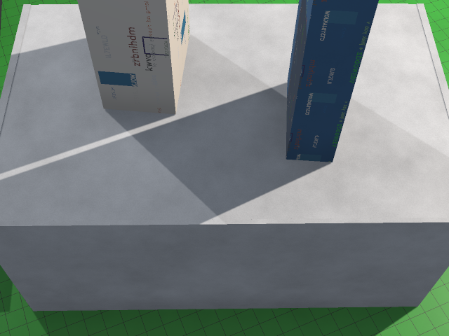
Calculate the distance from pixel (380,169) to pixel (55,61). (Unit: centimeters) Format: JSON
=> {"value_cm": 30.0}
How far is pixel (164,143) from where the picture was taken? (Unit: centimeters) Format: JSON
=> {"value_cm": 49.3}
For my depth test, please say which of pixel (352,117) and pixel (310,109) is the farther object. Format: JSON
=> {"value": "pixel (352,117)"}
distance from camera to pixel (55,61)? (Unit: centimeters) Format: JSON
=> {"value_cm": 54.3}
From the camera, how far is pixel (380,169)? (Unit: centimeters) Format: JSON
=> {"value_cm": 48.2}
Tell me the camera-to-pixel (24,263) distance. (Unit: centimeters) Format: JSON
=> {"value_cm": 50.4}
